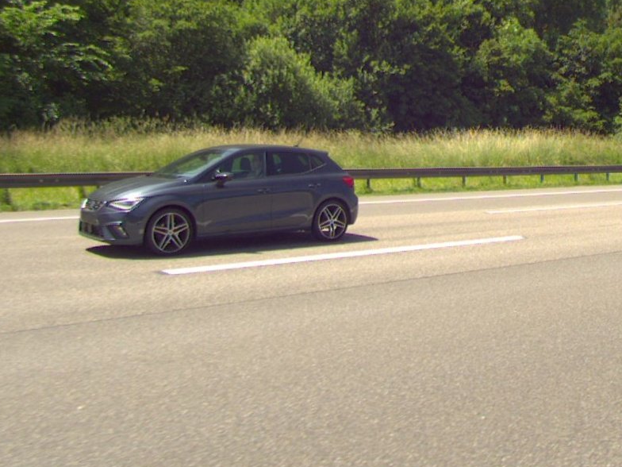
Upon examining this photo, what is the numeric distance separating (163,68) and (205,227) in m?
27.1

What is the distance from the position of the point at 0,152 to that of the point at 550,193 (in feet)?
50.8

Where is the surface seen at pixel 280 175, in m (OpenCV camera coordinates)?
(-0.42, -0.81, 11.61)

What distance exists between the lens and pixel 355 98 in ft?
128

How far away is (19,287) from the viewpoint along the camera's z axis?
8.52 meters

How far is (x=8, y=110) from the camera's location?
2960 centimetres

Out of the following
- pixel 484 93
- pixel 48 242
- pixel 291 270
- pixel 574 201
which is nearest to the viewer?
pixel 291 270

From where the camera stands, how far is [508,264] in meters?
9.71

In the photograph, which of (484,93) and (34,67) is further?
(484,93)

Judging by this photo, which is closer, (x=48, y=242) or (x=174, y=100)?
(x=48, y=242)

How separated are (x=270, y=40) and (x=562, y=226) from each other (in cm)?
2393

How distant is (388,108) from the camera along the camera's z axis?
39437 mm

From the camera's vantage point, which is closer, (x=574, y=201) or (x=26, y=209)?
(x=26, y=209)

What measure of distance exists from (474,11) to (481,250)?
131 feet

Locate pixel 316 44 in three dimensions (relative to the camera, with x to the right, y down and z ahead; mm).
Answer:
(296, -9418, 40611)

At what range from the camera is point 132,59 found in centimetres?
3586

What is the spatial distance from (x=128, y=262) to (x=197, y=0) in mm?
26226

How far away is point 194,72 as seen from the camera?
122ft

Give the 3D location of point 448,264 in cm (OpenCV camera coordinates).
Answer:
(170, 37, 962)

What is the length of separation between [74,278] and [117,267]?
2.72 ft

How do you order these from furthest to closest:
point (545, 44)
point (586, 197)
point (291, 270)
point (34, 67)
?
point (545, 44), point (34, 67), point (586, 197), point (291, 270)

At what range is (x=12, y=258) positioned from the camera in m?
10.6

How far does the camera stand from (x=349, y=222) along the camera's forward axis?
12245 millimetres
